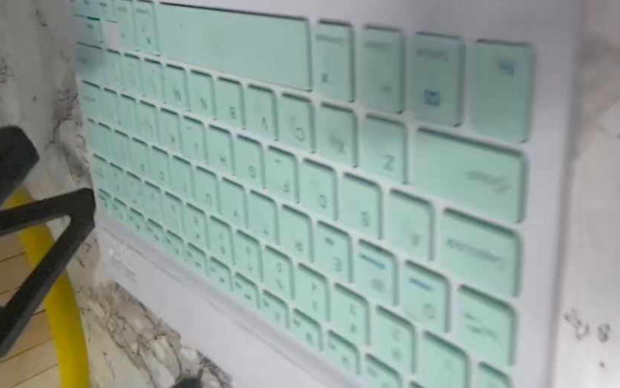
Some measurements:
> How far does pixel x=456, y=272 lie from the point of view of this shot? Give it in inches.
I'd say 4.9 inches.
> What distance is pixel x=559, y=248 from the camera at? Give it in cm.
Around 10.1 centimeters.
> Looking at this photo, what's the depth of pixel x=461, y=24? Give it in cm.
Pixel x=461, y=24 sits about 10.5 centimeters away.
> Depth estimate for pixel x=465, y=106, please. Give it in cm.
Maybe 10.9 centimeters.
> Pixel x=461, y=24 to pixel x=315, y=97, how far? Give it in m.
Best guess: 0.054 meters.
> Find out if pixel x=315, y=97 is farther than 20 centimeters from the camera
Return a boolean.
false
